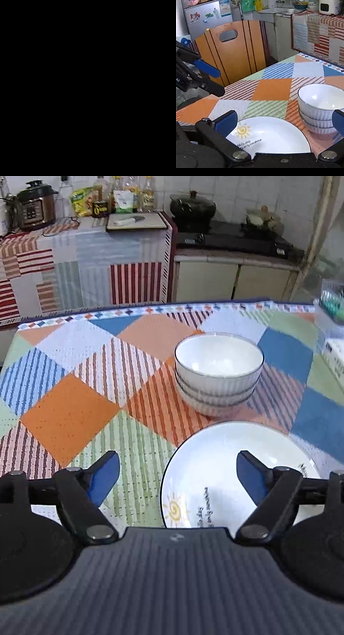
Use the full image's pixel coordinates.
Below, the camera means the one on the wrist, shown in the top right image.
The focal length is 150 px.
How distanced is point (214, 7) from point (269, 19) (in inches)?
39.51

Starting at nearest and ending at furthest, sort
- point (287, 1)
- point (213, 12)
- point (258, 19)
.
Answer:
point (213, 12)
point (287, 1)
point (258, 19)

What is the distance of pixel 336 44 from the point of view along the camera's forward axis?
1217mm

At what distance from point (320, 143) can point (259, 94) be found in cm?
26.0

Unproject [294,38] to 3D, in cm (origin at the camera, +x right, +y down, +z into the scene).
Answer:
(40.2, -54.0, 169.7)

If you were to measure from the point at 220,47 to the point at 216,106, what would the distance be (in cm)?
34.0

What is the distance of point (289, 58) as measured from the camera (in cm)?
68.2

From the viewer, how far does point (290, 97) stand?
0.46 m

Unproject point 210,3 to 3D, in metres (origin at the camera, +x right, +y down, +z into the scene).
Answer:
(-0.469, -0.701, 1.168)

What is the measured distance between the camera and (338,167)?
47 millimetres

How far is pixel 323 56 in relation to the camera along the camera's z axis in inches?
55.92

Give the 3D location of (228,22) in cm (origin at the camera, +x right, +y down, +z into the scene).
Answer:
(-31.3, -57.1, 131.2)

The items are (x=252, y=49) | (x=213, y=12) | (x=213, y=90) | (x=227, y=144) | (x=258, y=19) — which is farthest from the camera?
(x=258, y=19)

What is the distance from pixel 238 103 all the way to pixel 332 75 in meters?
0.35

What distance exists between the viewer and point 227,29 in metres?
0.70

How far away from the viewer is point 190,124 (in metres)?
0.44

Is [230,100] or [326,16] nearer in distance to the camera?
[230,100]

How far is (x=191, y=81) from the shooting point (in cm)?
19.0

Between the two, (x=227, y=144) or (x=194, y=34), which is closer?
(x=227, y=144)

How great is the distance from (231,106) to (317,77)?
0.32m

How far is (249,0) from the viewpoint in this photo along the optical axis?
220.3 cm

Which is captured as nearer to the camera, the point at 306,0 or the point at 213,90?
the point at 213,90

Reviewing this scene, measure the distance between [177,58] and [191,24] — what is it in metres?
1.24
